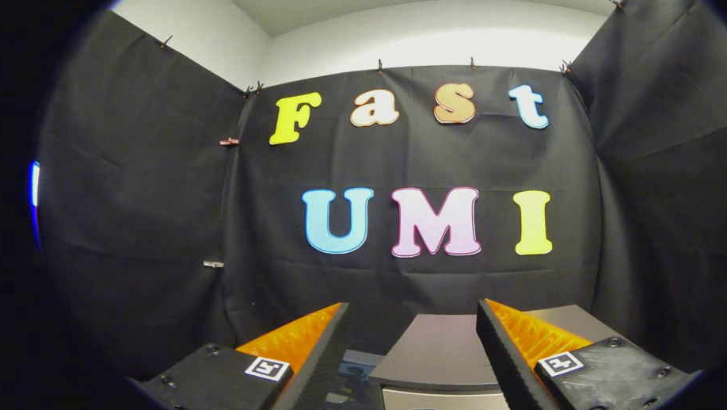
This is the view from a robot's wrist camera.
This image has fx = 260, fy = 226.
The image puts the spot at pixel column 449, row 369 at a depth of 30 centimetres.
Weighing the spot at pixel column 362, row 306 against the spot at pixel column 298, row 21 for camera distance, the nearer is the spot at pixel column 362, row 306.
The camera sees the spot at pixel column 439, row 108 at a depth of 111 centimetres.
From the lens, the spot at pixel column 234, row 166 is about 131 centimetres away.
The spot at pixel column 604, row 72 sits 58 centimetres from the camera.
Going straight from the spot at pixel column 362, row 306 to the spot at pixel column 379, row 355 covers 43 centimetres.
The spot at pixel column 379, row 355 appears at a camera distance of 60 centimetres.
